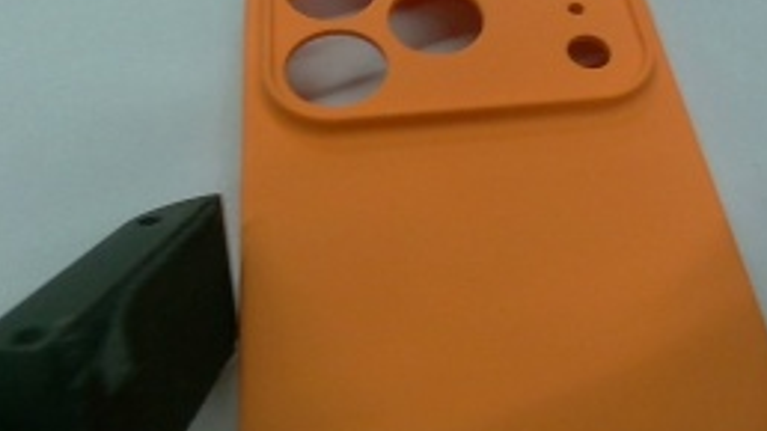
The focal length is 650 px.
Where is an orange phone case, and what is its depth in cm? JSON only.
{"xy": [489, 289], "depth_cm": 9.3}
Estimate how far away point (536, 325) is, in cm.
9.1
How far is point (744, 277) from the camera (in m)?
0.095
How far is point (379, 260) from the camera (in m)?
0.094
